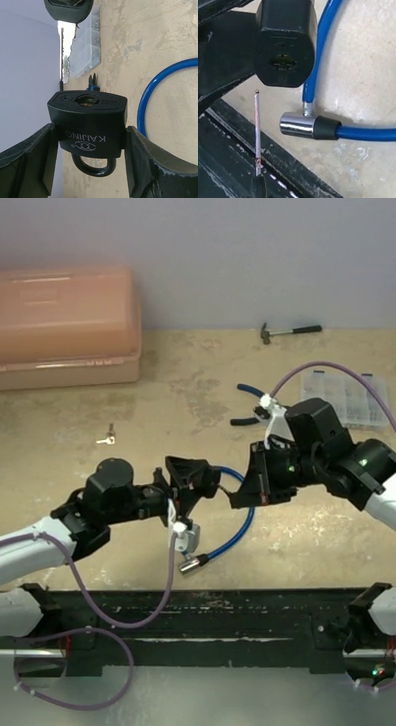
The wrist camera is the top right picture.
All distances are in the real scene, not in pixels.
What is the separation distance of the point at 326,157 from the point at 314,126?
4.3cm

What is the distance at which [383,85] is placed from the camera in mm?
325

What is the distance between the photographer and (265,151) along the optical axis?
402 mm

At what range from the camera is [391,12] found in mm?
316

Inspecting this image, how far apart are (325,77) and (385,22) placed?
7.7 centimetres

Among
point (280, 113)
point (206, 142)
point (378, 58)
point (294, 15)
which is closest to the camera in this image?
point (294, 15)

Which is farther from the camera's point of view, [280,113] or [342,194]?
[280,113]

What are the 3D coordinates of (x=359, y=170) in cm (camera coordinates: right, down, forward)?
(6.1, 7.1, 34.4)

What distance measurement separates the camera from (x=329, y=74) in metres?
0.352

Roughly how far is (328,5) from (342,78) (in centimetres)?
7.0

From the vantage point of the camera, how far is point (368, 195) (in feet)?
1.121

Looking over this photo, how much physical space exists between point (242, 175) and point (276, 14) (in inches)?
12.40

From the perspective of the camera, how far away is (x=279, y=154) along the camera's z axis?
0.394m

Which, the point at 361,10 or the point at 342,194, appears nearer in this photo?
the point at 361,10

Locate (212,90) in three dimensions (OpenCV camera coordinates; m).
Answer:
(-0.050, -0.005, 0.204)

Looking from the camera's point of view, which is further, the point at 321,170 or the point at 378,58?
the point at 321,170

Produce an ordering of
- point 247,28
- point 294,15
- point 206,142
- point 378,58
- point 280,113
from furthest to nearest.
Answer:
point 206,142, point 280,113, point 378,58, point 247,28, point 294,15

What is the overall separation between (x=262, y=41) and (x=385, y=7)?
0.202 meters

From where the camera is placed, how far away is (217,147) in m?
0.441

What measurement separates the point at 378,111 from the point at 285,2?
0.209 meters

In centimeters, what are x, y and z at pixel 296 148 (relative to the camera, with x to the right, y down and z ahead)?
(-0.1, 5.5, 38.2)

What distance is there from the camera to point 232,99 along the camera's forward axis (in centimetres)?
42.6

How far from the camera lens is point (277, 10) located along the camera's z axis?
0.464 ft
